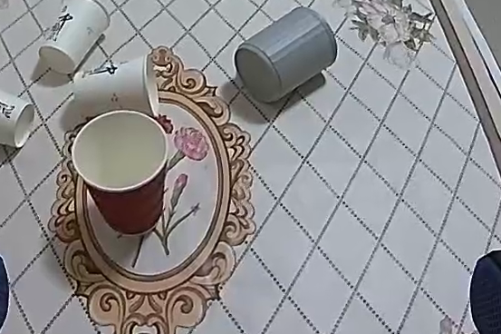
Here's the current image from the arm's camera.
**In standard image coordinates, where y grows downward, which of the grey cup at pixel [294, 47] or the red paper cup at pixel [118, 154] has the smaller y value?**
the grey cup

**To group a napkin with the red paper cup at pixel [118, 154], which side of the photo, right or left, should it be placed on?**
left

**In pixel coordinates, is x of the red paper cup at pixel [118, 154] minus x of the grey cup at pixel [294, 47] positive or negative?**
negative

